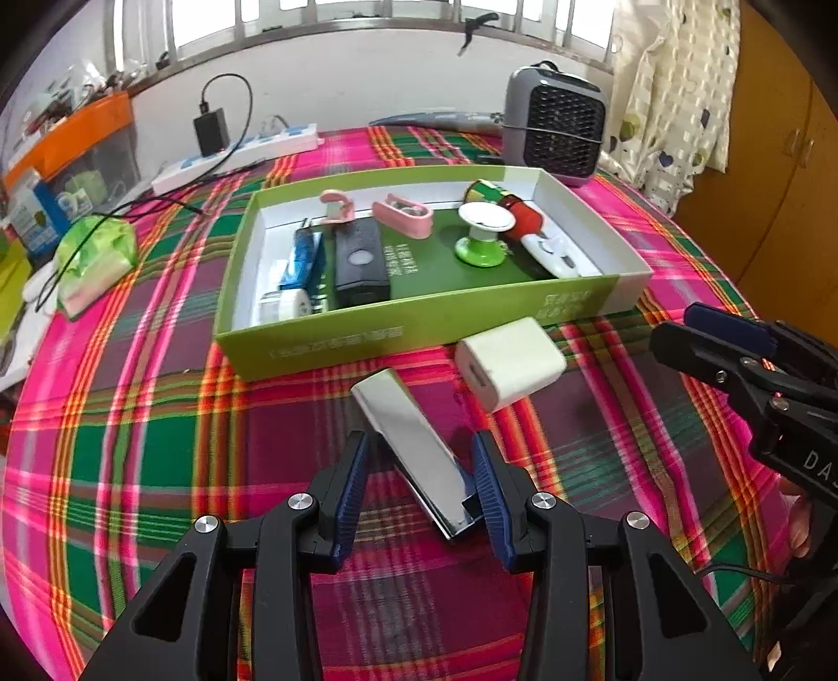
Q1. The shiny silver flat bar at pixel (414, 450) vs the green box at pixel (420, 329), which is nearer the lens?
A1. the shiny silver flat bar

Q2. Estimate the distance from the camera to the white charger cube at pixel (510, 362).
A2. 13.0 centimetres

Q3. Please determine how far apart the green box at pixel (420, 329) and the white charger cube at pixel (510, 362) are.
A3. 4.1 centimetres

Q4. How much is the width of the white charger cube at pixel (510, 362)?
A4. 4.4 centimetres

